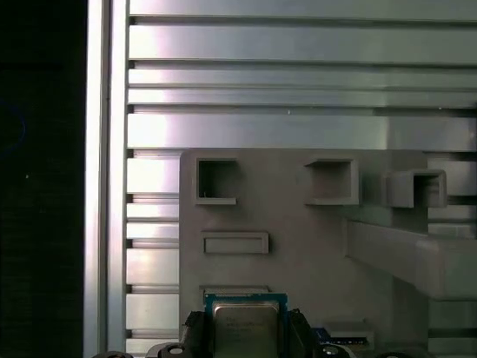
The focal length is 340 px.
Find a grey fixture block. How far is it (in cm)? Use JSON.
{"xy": [218, 241], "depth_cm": 28.8}
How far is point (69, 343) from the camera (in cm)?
115.1
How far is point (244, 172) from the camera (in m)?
0.30
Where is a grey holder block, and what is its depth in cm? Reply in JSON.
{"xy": [409, 185], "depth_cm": 26.1}
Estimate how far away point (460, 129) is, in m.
0.31
